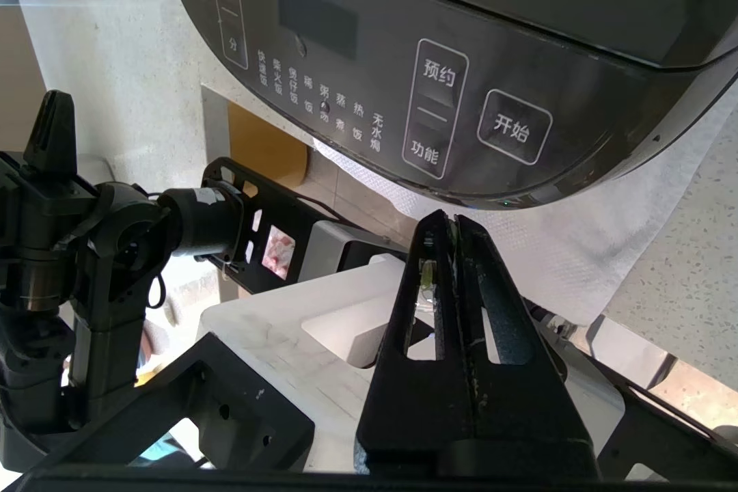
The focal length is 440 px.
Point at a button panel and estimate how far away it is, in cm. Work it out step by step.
Position in the image: (490, 102)
Endpoints: (481, 114), (545, 141)
Span in the image = √((545 − 481)² + (141 − 114)²) = 69 px
Actual span ≈ 2.2 cm
Depth = focal length × actual span / span in the image = 440 × 2.2 / 69 = 14.0 cm
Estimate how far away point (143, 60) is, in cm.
68.4
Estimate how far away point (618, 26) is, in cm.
11.0
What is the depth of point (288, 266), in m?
0.569
